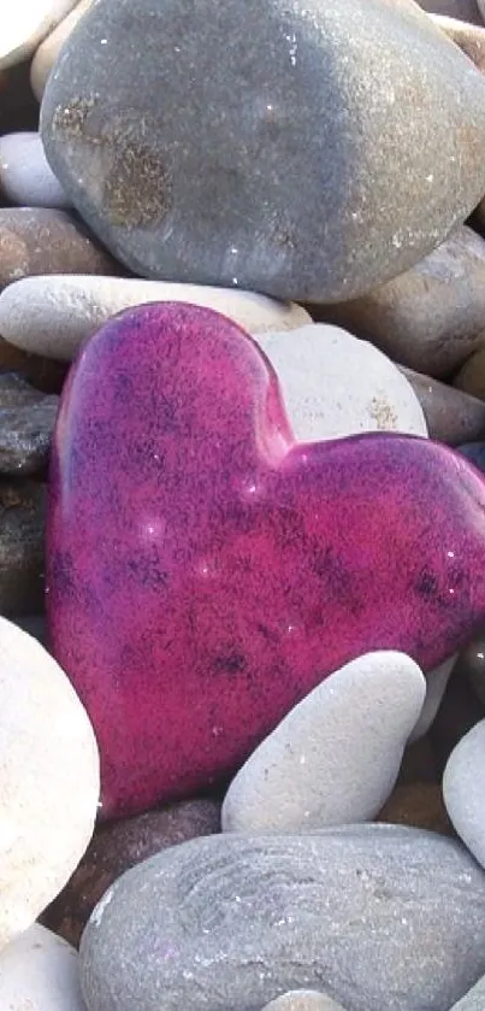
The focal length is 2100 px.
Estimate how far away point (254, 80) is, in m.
0.37
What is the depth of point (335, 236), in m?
0.37
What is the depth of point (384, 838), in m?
0.32
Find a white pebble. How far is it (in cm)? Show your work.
Position in the image: (331, 750)
Edge pixels: (225, 829), (418, 670)
Size in the image = √((418 − 225)² + (829 − 670)²) = 250 px
True size ≈ 3.9 cm
Distance from the camera = focal length × true size / size in the image = 2100 × 3.9 / 250 = 32.8 cm
